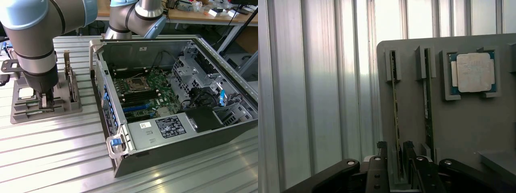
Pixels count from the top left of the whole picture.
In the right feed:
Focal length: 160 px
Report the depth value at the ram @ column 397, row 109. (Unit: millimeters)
180 mm
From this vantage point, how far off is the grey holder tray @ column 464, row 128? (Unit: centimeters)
18.9 cm
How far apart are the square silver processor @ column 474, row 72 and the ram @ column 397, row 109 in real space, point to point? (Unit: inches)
3.7 in
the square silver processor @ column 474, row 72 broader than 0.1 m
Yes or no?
no
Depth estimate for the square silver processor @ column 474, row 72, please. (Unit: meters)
0.176 m
